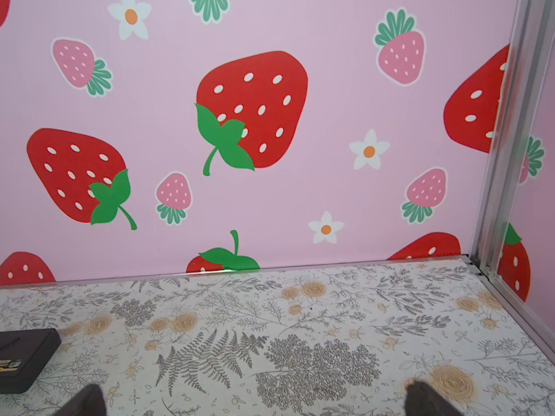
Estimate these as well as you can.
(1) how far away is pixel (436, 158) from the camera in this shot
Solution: 54.8 centimeters.
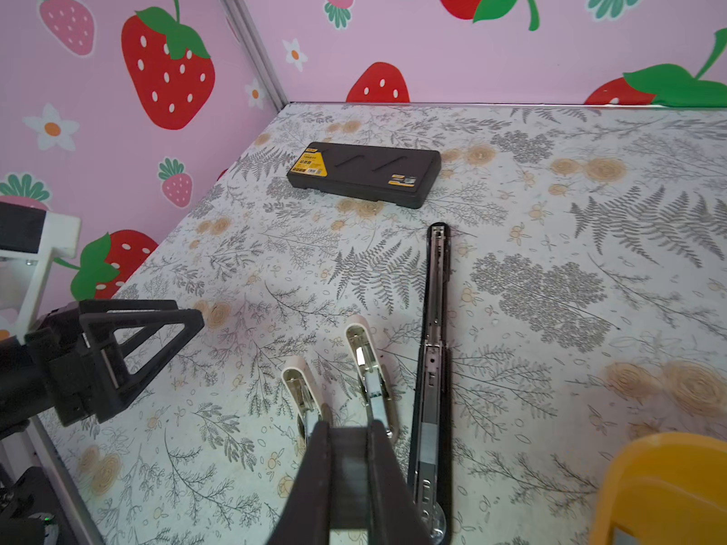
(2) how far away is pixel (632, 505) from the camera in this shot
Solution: 22.3 centimeters.
